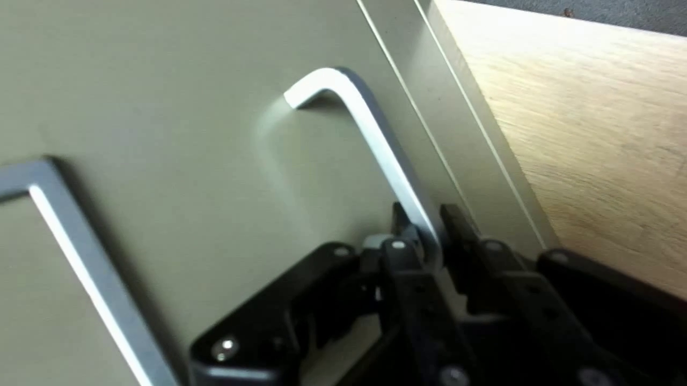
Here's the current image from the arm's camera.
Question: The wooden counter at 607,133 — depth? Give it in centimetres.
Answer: about 29.3 centimetres

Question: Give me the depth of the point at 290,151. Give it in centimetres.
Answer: about 16.1 centimetres

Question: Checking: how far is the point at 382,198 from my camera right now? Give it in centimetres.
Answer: about 19.1 centimetres

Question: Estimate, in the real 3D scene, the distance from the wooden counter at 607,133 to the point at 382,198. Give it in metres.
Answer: about 0.209 metres

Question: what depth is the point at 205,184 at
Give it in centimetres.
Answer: about 13.3 centimetres

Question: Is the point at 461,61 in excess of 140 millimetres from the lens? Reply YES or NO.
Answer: YES

